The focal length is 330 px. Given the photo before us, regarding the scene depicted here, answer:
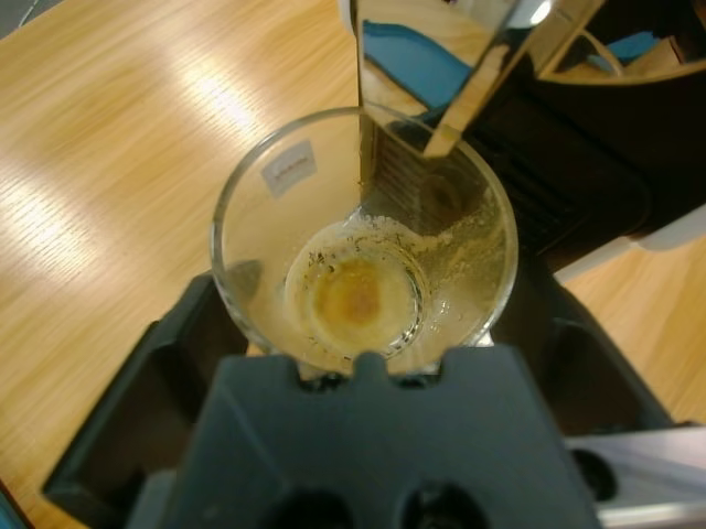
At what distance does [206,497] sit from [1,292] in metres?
0.238

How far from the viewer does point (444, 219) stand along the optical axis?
10.7 cm

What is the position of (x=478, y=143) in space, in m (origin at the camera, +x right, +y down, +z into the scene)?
(0.030, -0.037, 0.084)

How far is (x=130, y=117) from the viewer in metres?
0.221

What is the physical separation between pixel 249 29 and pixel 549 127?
0.273 meters

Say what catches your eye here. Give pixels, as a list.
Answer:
- clear glass (266, 211)

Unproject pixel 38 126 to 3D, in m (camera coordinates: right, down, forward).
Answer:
(-0.223, -0.111, 0.219)

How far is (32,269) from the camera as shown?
0.188m

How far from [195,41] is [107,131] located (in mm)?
96

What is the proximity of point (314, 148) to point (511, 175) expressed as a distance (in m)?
0.054

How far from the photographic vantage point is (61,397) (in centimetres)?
16.7

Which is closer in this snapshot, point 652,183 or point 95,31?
point 652,183

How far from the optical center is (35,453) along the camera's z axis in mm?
159

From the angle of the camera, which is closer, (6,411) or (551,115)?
(551,115)

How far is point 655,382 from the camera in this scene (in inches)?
6.82

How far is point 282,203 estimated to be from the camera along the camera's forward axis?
0.331 feet

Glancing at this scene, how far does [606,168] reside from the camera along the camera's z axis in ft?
0.215
